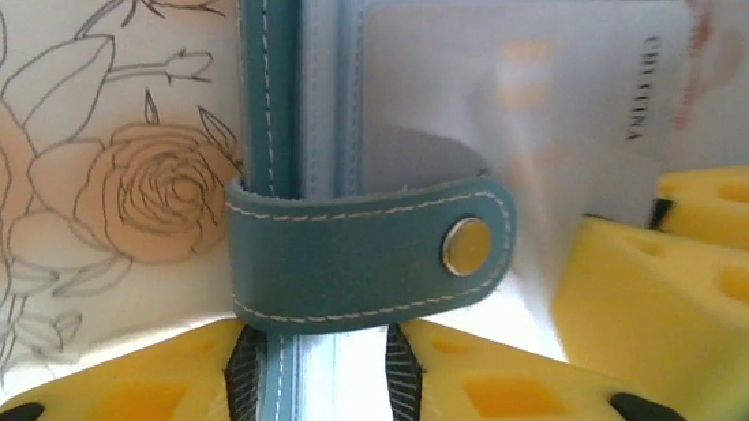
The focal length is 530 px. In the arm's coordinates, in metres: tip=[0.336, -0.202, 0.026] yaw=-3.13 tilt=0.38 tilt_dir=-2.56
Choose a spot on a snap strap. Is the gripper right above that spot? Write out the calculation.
Snap strap: pixel (367, 256)
Spot straight below the gripper: (316, 324)
Error right in the image ≈ 0.003 m
Error up in the image ≈ 0.022 m
Image right, in the arm's axes = (cos(yaw), sin(yaw)) = (cos(-3.13), sin(-3.13)) = (-1.000, -0.012)
Image up, in the arm's axes = (-sin(yaw), cos(yaw)) = (0.012, -1.000)
Move = error right * image right + error up * image up = 0.003 * (-1.000, -0.012) + 0.022 * (0.012, -1.000) = (-0.003, -0.022) m
Goal = tip + move = (0.336, -0.202) + (-0.003, -0.022) = (0.333, -0.224) m
Length of the move = sqrt((-0.003)^2 + (-0.022)^2) = 0.022 m
Lined up (within 0.02 m)? 0.022 >= 0.02, so no
